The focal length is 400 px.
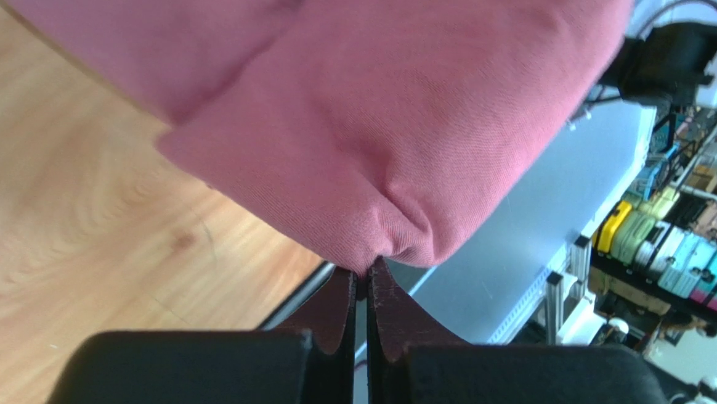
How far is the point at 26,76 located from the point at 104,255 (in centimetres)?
10.6

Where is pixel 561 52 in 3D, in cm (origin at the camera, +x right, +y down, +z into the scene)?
(7.6, -5.6, 14.9)

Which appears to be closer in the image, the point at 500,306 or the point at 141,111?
the point at 141,111

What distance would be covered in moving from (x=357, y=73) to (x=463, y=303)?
511 millimetres

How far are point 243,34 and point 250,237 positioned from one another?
0.15m

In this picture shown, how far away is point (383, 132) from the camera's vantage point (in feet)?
0.46

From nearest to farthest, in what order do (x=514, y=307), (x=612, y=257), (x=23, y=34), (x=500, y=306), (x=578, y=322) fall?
(x=23, y=34)
(x=500, y=306)
(x=514, y=307)
(x=578, y=322)
(x=612, y=257)

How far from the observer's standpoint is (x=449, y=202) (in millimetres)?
144

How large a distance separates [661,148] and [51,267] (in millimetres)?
4306

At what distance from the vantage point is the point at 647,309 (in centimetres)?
386.3

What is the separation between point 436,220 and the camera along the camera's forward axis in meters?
0.14

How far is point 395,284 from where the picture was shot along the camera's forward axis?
4.09 inches

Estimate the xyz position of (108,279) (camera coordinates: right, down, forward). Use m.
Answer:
(-0.157, 0.048, 0.251)

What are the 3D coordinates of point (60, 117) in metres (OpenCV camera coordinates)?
(-0.150, -0.043, 0.202)

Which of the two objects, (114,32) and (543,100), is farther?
(114,32)

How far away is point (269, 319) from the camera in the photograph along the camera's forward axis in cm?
35.7

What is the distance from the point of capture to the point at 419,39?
0.16 m

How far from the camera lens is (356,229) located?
4.88 inches

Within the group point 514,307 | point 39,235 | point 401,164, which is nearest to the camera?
point 401,164

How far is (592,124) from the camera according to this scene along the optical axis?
64.5 centimetres

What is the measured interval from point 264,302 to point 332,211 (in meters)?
0.25

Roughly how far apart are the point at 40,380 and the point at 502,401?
1.045 ft

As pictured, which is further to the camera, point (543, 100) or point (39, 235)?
point (39, 235)
